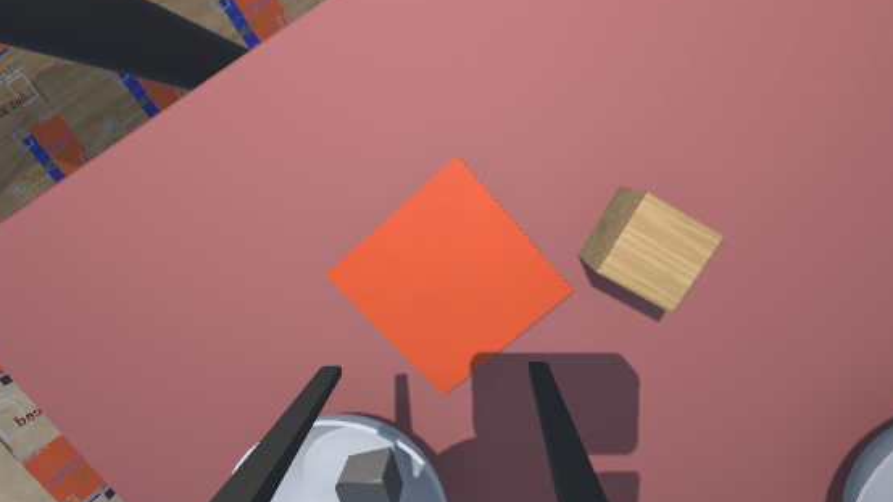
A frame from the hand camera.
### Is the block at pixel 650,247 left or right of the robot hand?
right

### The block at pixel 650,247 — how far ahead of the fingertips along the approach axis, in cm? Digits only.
7.1

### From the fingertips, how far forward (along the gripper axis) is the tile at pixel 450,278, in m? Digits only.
0.109

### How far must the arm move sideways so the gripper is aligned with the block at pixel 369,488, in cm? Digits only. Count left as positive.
4.9

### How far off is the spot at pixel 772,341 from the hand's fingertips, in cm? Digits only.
23.7

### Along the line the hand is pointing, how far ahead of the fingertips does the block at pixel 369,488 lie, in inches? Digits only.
3.1

